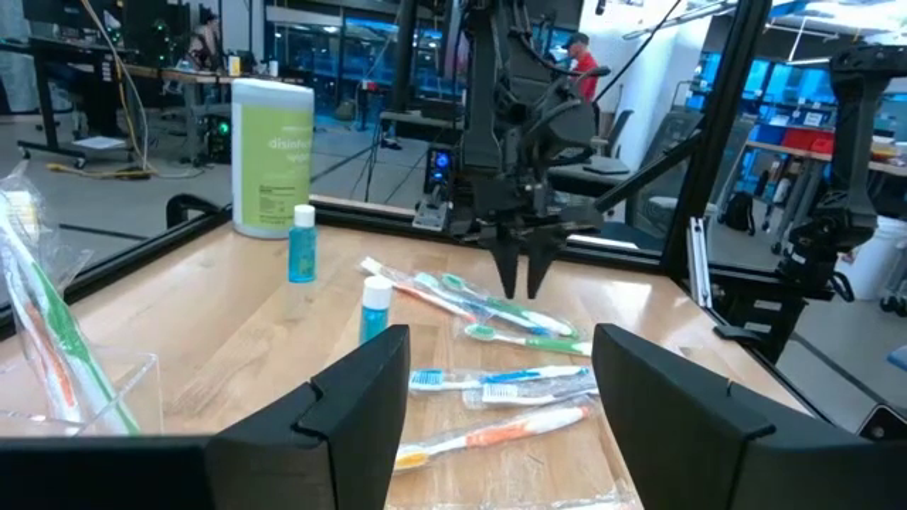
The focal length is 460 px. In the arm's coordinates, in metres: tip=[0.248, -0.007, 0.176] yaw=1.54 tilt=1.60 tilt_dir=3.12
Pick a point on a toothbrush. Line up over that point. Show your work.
Toothbrush: at (479, 332)
Going straight down, the gripper lands: below the picture
Offset right in the picture ≈ 0.035 m
Offset up in the picture ≈ 0.346 m
Picture right, in the arm's axes = (cos(yaw), sin(yaw)) = (cos(1.54), sin(1.54)) = (0.031, 1.000)
Picture up, in the arm's axes = (-sin(yaw), cos(yaw)) = (-1.000, 0.031)
Move = offset right × picture right + offset up × picture up = 0.035 × (0.031, 1.000) + 0.346 × (-1.000, 0.031) = (-0.345, 0.046) m
New position = tip + move = (0.248, -0.007) + (-0.345, 0.046) = (-0.097, 0.039) m
Length of the move = √((-0.345)² + 0.046²) = 0.348 m
Lined up before the move (within 0.02 m)? 0.348 ≥ 0.02, so no
